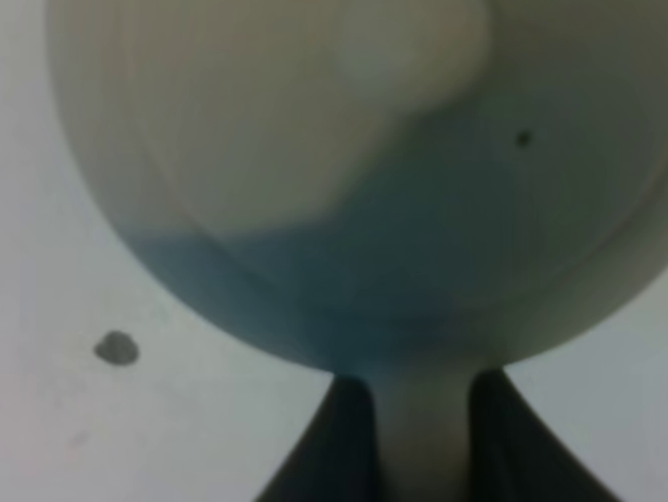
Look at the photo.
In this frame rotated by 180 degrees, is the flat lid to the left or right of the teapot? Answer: right
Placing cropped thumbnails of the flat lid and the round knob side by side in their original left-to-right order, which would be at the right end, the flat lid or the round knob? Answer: the round knob
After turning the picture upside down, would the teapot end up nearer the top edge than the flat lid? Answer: yes
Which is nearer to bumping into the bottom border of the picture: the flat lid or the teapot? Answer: the teapot
